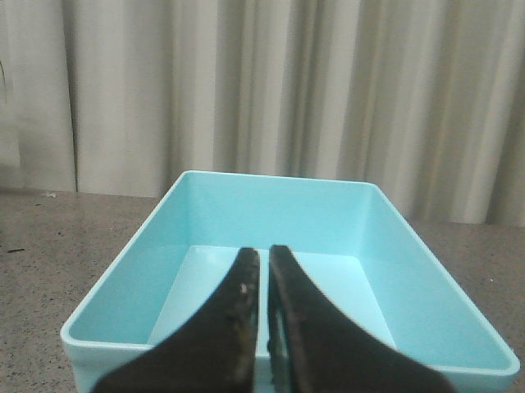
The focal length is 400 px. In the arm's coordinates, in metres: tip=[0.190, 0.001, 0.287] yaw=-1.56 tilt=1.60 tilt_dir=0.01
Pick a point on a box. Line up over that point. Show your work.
Box: pixel (279, 214)
Going straight down, the gripper lands: below the picture
Offset right in the picture ≈ 0.044 m
Offset up in the picture ≈ 0.368 m
Picture right, in the arm's axes = (cos(yaw), sin(yaw)) = (cos(-1.56), sin(-1.56)) = (0.011, -1.000)
Picture up, in the arm's axes = (-sin(yaw), cos(yaw)) = (1.000, 0.011)
Move = offset right × picture right + offset up × picture up = 0.044 × (0.011, -1.000) + 0.368 × (1.000, 0.011) = (0.368, -0.040) m
Goal = tip + move = (0.190, 0.001) + (0.368, -0.040) = (0.558, -0.039) m
Distance to move = √(0.368² + (-0.040)²) = 0.370 m
Lined up already (within 0.02 m)? 0.370 ≥ 0.02, so no
